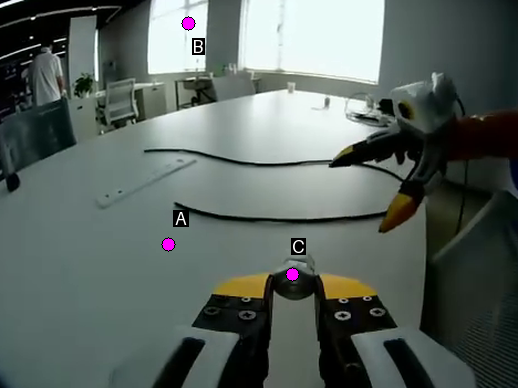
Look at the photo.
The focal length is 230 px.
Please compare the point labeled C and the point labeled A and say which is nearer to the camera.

the point labeled C

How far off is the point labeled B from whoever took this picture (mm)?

about 3289 mm

